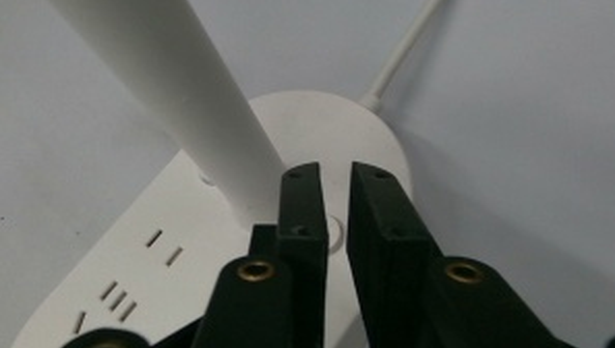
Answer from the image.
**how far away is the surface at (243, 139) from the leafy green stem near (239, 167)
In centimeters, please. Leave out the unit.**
Not found

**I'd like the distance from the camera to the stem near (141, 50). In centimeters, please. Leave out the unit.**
8.6

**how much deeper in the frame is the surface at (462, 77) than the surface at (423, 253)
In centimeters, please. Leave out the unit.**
12.8

